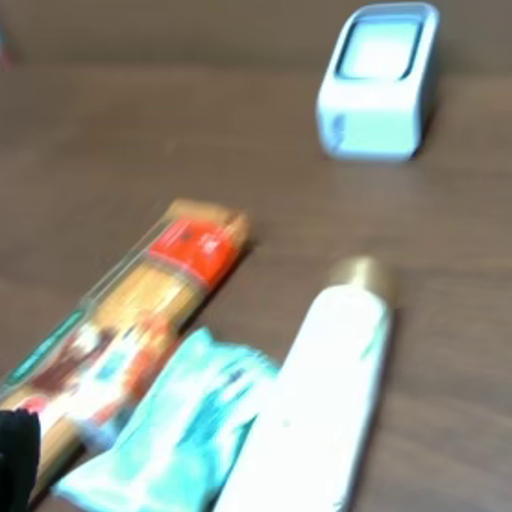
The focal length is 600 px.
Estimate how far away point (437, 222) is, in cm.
46.3
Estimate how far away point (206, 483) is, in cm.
31.9
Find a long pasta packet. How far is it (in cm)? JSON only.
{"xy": [124, 331], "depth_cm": 37.0}
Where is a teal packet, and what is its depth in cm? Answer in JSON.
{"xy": [172, 429], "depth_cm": 33.5}
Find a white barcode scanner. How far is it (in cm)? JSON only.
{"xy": [379, 80], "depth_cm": 51.6}
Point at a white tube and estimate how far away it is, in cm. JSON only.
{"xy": [318, 413], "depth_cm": 32.3}
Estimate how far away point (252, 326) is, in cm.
42.2
